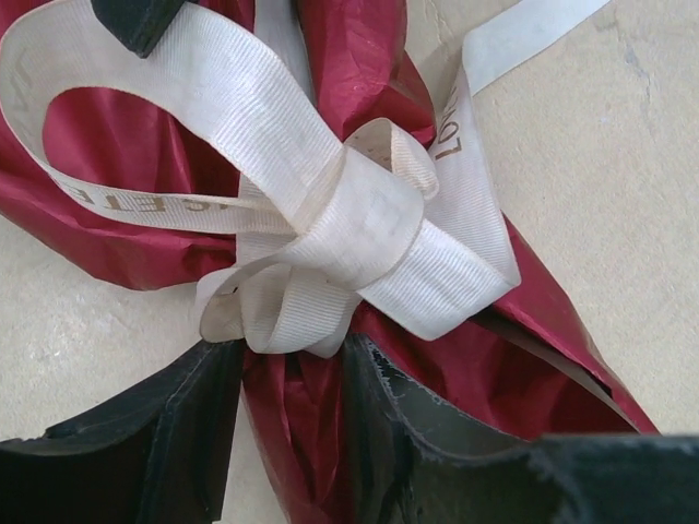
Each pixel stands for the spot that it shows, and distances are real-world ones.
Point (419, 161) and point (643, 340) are 15.8 centimeters apart.
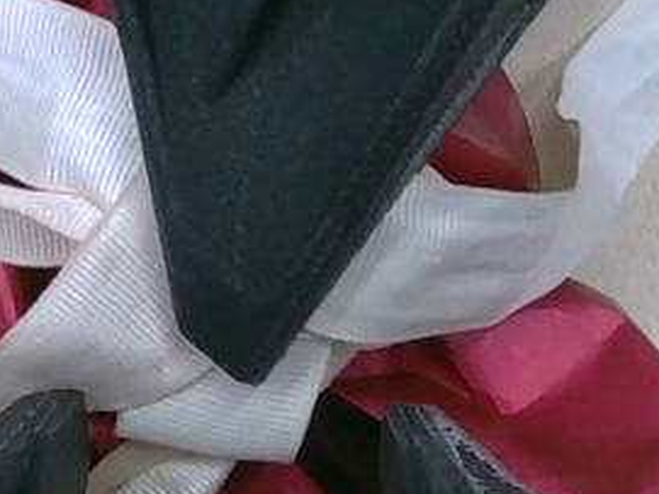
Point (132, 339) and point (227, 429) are 1.9 centimeters apart.
